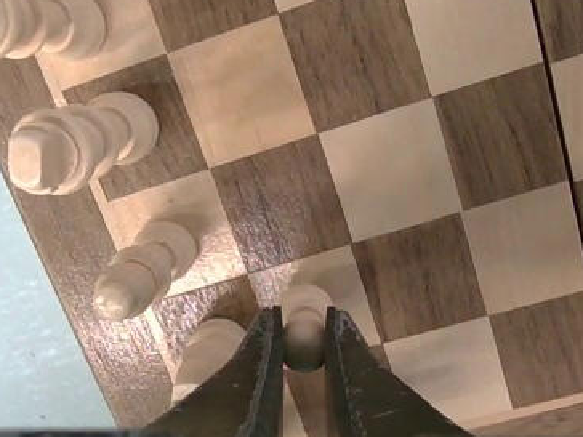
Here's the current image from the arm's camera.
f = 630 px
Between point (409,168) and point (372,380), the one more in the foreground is point (372,380).
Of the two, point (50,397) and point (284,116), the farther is point (50,397).
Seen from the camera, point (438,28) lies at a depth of 0.151 m.
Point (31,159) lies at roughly 0.112 m from the camera.
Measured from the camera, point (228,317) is 0.175 m away.
